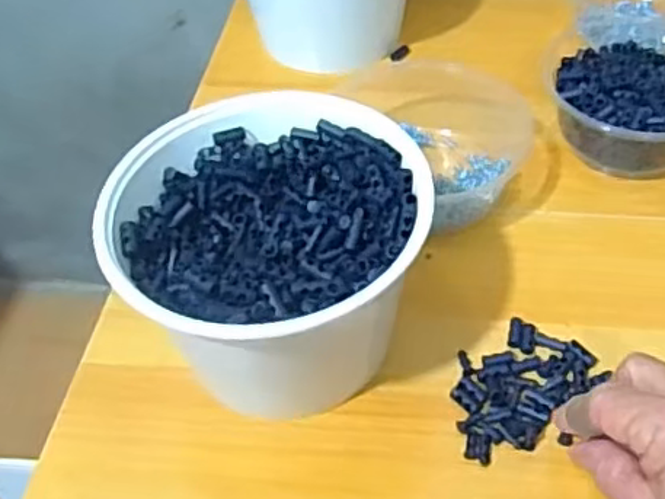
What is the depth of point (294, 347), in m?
0.402
